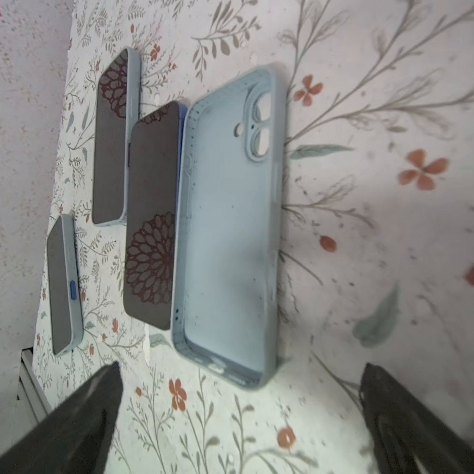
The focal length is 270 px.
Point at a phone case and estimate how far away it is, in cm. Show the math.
Pixel: (230, 176)
Endpoints: (222, 375), (233, 80)
Apparent size = √((233 - 222)² + (375 - 80)²) = 295 px
Actual size ≈ 15.7 cm
Distance from the camera = focal length · actual size / apparent size = 270 · 15.7 / 295 = 14.4 cm
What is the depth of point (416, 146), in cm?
9.6
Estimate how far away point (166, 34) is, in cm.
21.8
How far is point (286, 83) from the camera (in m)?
0.135
